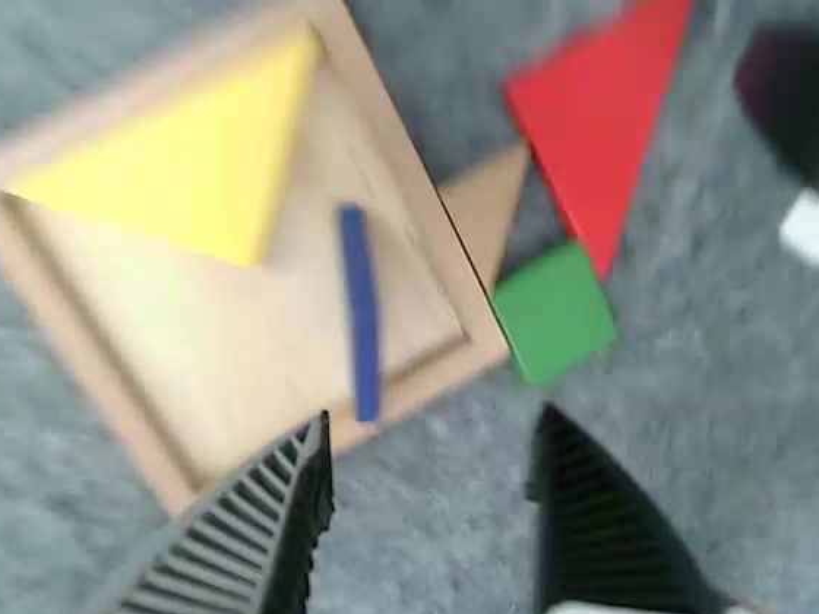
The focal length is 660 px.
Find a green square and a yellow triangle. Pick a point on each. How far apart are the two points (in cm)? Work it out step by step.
Green square: pixel (552, 310), depth ≈ 21.8 cm
Yellow triangle: pixel (190, 163), depth ≈ 19.0 cm
Gap in the image plane ≈ 11.7 cm
Depth gap = 21.8 − 19.0 = 2.8 cm
Distance = √(gap in the image plane² + depth gap²) = √(11.7² + 2.8²) = 12.0 cm
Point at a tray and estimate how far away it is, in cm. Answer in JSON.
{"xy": [410, 182], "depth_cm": 20.8}
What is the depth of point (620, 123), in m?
0.206
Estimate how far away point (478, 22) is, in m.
0.202
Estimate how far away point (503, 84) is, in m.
0.206
